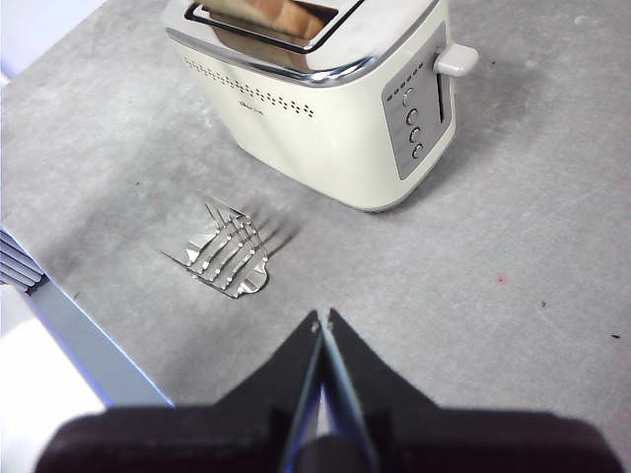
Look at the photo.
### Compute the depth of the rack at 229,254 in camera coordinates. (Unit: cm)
The rack at 229,254 sits about 47.9 centimetres away.

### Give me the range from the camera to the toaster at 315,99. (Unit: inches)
Somewhere near 12.7 inches.

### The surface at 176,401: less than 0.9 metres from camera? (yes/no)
Yes

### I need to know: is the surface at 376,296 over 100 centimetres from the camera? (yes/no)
No

